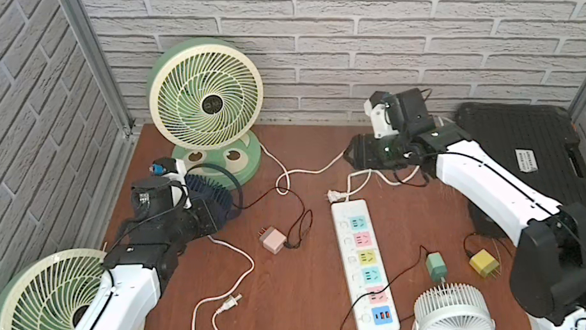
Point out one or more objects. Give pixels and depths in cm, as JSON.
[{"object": "white small desk fan", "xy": [451, 319], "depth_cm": 77.2}]
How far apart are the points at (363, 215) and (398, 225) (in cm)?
8.7
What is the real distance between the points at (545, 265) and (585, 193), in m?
0.561
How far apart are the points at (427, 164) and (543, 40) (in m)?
0.573
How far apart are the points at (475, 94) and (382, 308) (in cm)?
63.0
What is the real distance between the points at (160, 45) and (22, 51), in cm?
30.3
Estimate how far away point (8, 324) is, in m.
0.691
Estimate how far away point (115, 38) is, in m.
1.064
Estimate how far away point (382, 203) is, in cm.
107.2
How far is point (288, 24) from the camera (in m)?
1.041
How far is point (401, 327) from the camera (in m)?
0.871
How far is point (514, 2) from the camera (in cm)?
100.3
